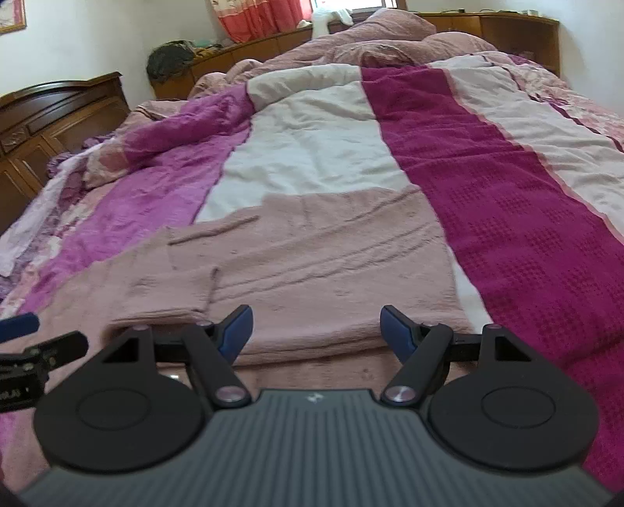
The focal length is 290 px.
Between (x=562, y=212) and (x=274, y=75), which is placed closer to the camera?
(x=562, y=212)

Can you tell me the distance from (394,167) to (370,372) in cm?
25.8

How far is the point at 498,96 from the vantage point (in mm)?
449

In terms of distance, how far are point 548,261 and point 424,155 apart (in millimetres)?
212

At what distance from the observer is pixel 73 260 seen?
0.382 meters

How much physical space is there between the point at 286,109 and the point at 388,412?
2.075ft

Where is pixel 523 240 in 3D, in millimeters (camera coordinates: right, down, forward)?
(178, -1, 204)

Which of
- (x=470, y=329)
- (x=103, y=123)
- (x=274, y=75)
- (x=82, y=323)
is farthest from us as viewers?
(x=103, y=123)

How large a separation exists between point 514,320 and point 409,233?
0.115 metres

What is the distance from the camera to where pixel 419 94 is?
0.486 m

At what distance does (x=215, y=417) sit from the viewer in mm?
48

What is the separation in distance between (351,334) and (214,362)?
0.378 ft

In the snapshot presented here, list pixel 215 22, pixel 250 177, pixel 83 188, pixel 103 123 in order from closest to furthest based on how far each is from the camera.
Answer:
pixel 250 177 < pixel 83 188 < pixel 103 123 < pixel 215 22

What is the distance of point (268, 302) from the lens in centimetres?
21.6

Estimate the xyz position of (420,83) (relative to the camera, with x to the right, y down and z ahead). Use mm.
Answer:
(206, -313, 492)

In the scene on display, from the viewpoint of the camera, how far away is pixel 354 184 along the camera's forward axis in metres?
0.340

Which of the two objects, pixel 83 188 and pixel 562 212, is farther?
pixel 83 188

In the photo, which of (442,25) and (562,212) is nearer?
(562,212)

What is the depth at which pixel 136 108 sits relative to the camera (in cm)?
85.9

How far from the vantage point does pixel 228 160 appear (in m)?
0.495

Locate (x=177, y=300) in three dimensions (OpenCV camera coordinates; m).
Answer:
(-0.114, 0.049, 0.215)

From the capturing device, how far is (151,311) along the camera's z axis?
0.201 m

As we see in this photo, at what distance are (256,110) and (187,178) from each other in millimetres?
267
